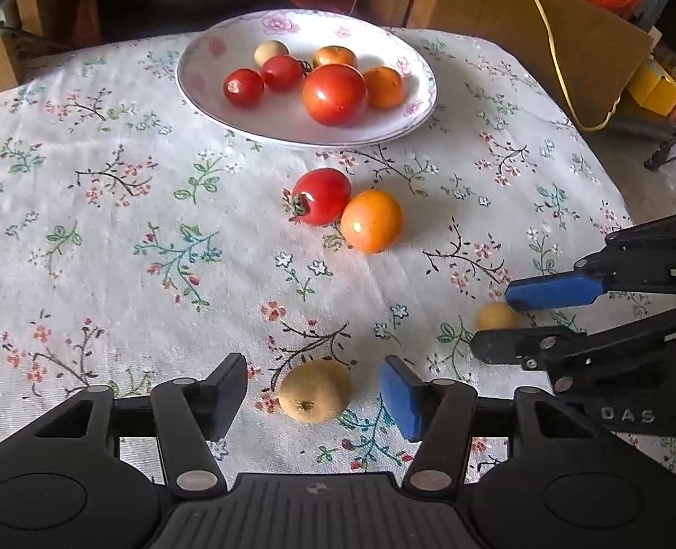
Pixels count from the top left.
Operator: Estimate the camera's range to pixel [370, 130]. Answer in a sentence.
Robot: The camera depth at pixel [370, 130] is 0.251 metres.
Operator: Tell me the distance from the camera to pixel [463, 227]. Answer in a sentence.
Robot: The z-distance from the camera to pixel [463, 227] is 0.237 metres.
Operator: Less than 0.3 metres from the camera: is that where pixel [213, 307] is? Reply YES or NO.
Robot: YES.
